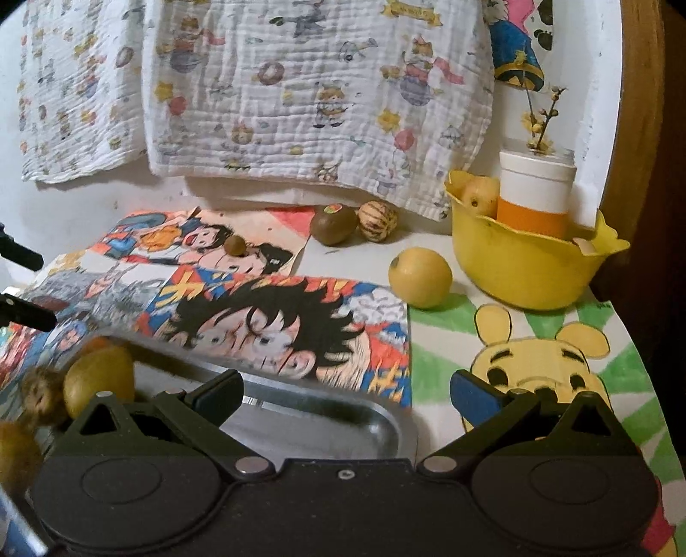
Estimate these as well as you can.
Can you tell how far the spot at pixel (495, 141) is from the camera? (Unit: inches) 13.9 in.
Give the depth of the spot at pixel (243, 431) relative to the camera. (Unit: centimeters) 18.8 cm.
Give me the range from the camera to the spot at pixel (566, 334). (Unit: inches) 10.5 in.
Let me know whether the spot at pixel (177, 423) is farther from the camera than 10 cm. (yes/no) No.
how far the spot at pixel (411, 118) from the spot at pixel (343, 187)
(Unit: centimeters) 13.4 cm.
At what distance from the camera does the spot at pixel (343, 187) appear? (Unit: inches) 16.5 in.
